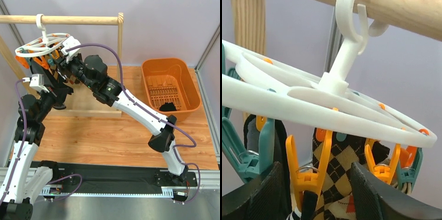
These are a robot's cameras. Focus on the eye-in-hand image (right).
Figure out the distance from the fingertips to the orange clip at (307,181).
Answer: 1.0 cm
